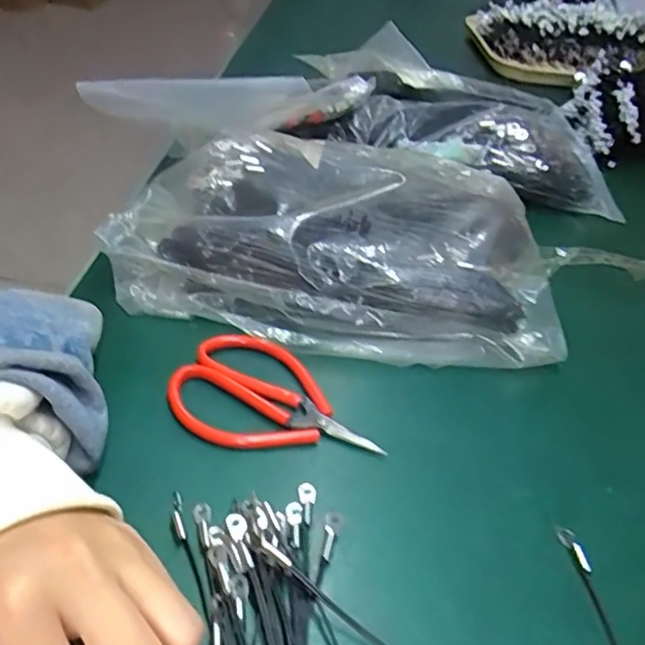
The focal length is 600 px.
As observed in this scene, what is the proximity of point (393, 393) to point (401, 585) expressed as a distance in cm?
11.1

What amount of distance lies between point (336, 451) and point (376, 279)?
4.13 inches

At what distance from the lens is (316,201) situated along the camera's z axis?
1.246ft

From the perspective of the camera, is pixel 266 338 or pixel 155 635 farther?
pixel 266 338

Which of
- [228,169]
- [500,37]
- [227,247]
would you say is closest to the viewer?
[227,247]

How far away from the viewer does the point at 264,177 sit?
402 mm

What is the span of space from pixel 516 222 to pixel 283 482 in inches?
8.97

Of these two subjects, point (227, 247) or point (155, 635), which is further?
point (227, 247)

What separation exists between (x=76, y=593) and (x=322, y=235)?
237 millimetres

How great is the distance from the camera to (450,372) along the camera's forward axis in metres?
0.354

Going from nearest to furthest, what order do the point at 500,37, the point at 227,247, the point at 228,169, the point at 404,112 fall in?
the point at 227,247 < the point at 228,169 < the point at 404,112 < the point at 500,37

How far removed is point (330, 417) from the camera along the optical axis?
12.49 inches

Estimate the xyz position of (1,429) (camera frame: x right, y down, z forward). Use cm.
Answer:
(-12.5, 4.2, 23.2)

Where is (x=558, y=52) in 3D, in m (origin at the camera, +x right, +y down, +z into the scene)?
(0.331, -0.378, 0.838)

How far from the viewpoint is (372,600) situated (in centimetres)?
24.7

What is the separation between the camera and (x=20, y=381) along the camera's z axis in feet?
0.786

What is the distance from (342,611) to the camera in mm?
240

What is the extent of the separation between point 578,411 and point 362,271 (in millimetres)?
150

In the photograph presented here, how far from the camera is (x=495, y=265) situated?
363mm

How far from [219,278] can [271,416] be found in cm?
9.3

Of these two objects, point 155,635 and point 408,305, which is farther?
point 408,305

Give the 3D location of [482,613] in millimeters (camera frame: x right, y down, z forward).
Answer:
(67, 122, 252)

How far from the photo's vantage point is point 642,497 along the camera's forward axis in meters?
0.299
